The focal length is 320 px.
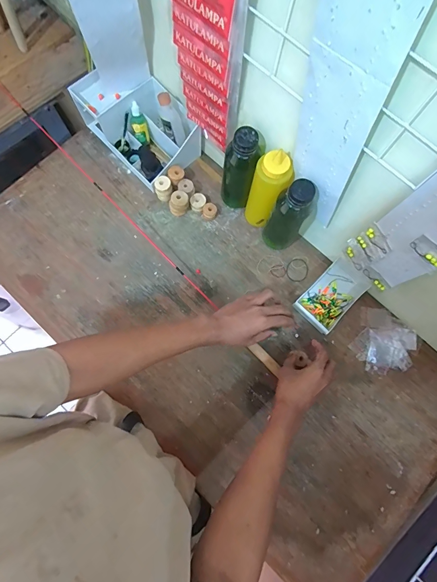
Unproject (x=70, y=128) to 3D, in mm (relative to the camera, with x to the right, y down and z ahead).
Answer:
(-358, -393, 777)

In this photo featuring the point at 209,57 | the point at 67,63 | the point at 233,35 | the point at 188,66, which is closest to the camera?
the point at 233,35

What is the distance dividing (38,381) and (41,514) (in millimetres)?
124

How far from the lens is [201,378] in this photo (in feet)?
1.995

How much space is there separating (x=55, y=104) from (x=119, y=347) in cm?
58.0

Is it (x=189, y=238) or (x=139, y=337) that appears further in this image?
(x=189, y=238)

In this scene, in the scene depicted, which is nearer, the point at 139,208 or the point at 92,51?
the point at 92,51

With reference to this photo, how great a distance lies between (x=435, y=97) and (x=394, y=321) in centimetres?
42.8

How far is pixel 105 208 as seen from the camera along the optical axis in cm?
67.9

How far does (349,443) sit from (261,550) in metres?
0.301

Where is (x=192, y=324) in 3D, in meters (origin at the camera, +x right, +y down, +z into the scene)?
(-0.039, 0.051, 0.482)

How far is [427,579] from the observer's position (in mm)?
526

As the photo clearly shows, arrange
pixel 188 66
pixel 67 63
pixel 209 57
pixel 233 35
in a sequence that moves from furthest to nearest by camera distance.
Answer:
pixel 67 63, pixel 188 66, pixel 209 57, pixel 233 35

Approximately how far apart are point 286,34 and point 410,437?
66.8 centimetres

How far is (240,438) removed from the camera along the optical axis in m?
0.588

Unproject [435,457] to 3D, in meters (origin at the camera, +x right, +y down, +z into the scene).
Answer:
(0.396, 0.304, 0.587)

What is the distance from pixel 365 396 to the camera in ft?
1.985

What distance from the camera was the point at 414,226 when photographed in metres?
0.412

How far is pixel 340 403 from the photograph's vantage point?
60.3 cm

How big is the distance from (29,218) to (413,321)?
797 millimetres

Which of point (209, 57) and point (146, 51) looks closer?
point (209, 57)

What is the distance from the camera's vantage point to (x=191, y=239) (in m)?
0.669

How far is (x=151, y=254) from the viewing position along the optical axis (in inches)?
25.83
